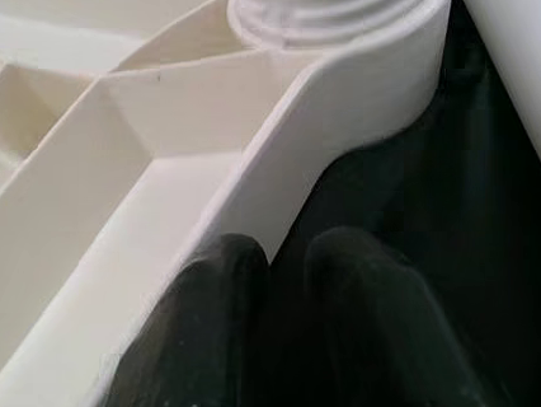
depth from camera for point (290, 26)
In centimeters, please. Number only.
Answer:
12.0
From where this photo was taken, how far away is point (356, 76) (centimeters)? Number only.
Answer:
12.5
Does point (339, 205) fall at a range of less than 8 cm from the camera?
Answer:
No.
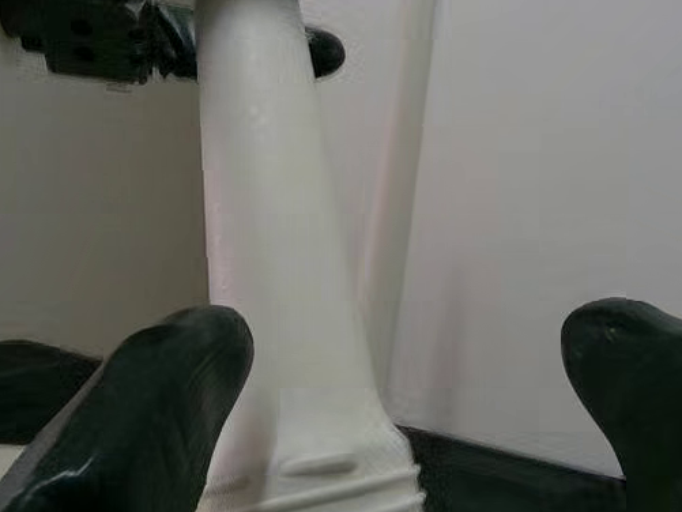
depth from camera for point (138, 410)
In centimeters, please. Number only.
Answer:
6.4
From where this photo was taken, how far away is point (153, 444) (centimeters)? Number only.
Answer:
6.3
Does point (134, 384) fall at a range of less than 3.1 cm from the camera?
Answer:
No.
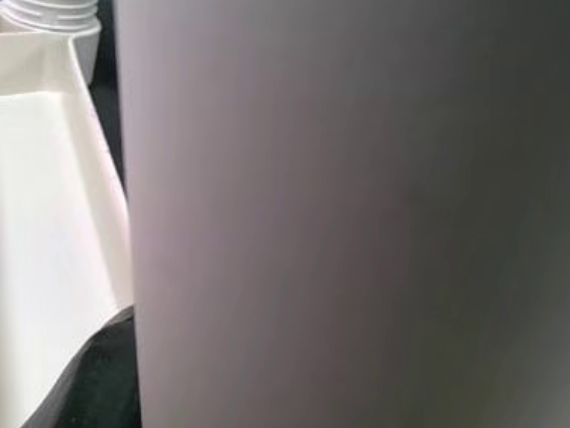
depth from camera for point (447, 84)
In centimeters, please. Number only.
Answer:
4.3
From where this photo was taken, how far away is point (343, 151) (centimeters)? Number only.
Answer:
4.5
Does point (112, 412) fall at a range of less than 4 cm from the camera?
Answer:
No.
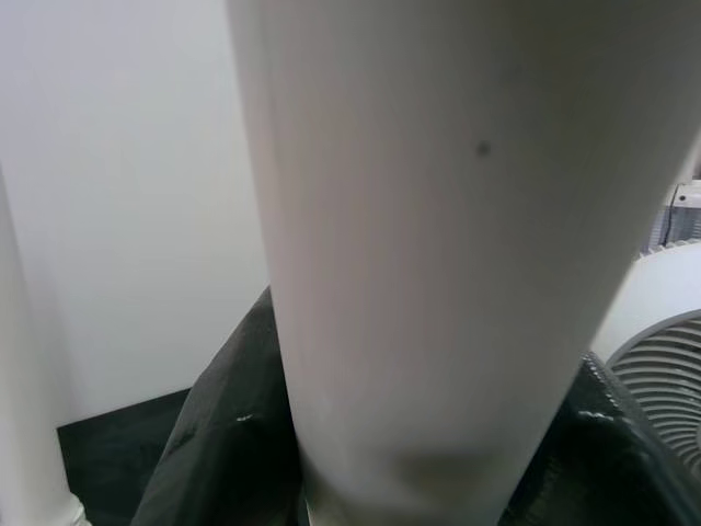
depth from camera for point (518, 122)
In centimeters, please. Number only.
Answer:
4.5
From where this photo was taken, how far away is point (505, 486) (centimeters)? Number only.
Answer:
6.0
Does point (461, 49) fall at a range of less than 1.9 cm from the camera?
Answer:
No.
